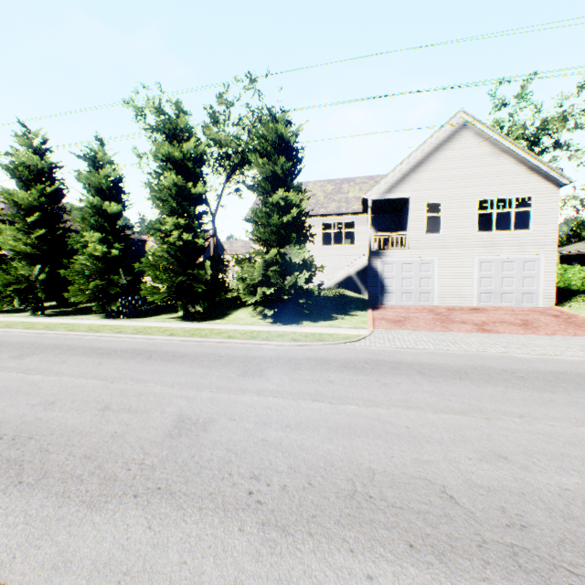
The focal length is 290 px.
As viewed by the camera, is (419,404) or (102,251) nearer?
(419,404)

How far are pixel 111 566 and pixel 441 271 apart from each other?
19.0 meters

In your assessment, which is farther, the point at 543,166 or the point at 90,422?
the point at 543,166

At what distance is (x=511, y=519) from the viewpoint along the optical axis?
305 centimetres

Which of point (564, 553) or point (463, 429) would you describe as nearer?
point (564, 553)

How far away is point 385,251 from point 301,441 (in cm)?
1595

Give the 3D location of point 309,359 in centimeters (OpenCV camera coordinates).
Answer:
(51, 202, 878)

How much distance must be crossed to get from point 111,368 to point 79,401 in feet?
7.36

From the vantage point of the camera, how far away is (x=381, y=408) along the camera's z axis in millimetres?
5570

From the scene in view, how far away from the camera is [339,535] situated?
2900mm

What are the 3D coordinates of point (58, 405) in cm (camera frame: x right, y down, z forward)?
(-466, 225, 583)

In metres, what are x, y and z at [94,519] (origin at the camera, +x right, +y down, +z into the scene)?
(-2.11, 2.43, 3.12)

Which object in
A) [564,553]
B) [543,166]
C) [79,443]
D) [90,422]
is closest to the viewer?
[564,553]

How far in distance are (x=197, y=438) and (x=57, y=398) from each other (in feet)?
12.5

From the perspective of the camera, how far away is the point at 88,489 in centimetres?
356

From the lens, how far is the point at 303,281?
1386cm

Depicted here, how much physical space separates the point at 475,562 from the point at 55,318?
21.6 metres

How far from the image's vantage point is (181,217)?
52.8 feet

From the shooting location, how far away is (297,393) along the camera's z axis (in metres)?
6.29

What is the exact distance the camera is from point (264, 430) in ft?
15.8

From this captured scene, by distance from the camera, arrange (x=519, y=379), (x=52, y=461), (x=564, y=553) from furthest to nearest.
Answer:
(x=519, y=379), (x=52, y=461), (x=564, y=553)

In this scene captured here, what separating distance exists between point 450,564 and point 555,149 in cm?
4085

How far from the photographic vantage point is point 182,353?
971cm
